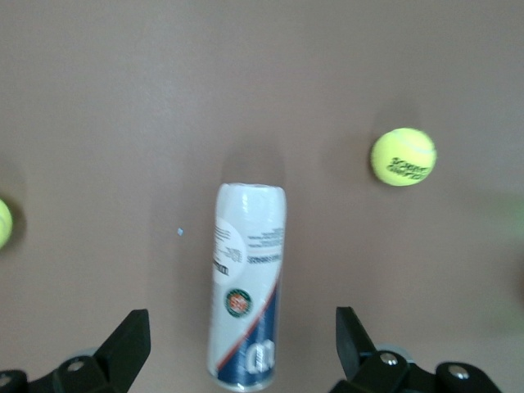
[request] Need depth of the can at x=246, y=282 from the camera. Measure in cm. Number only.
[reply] 31.7
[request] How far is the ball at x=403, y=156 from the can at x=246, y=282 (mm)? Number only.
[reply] 217
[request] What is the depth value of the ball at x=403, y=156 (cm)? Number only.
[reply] 34.9
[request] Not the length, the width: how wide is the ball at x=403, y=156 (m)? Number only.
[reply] 0.072
